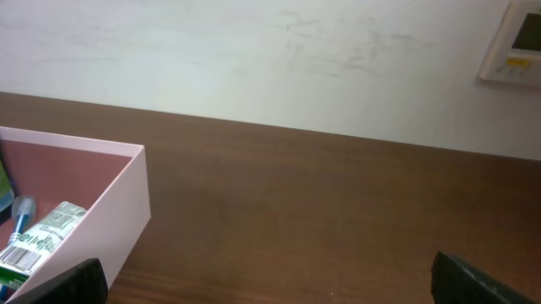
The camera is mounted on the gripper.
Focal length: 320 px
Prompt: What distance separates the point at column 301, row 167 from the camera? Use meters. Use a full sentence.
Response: The point at column 301, row 167 has a depth from the camera of 0.496m.

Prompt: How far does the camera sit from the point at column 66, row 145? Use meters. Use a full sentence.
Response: In camera coordinates, the point at column 66, row 145 has a depth of 0.311m.

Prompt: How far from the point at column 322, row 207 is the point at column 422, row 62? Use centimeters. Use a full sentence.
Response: The Euclidean distance from the point at column 422, row 62 to the point at column 322, row 207 measures 33.2cm.

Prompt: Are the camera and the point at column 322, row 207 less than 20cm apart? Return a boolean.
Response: false

